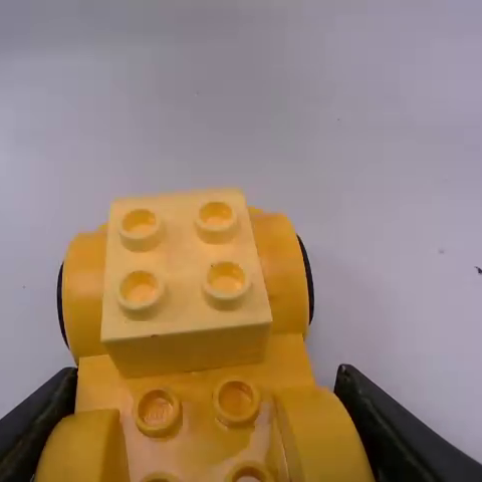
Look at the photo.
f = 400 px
Prompt: The pale yellow four-stud block near (x=185, y=263), left or right of the fingertips, and how much (cm)? Format: JSON Positive means right.
Response: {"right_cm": -0.5}

Prompt: What's the camera's distance to the pale yellow four-stud block near (x=185, y=263) (cm)? Format: JSON
Response: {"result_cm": 7.8}

